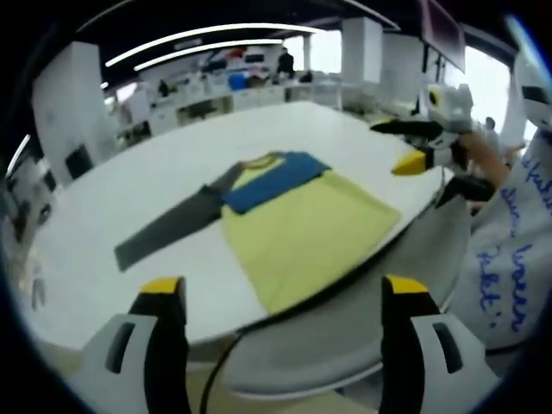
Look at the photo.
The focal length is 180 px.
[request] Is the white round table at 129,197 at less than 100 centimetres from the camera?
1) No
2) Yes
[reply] 2
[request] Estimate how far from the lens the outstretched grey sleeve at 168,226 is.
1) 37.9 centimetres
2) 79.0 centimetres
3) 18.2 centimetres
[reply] 1
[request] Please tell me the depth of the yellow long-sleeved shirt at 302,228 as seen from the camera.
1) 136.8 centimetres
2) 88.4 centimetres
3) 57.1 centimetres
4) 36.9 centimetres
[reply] 4
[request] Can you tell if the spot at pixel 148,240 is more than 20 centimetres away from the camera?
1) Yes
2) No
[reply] 1
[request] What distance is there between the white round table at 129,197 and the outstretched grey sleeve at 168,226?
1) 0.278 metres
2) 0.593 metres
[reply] 1
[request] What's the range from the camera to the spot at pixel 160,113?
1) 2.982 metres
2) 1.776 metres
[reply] 2
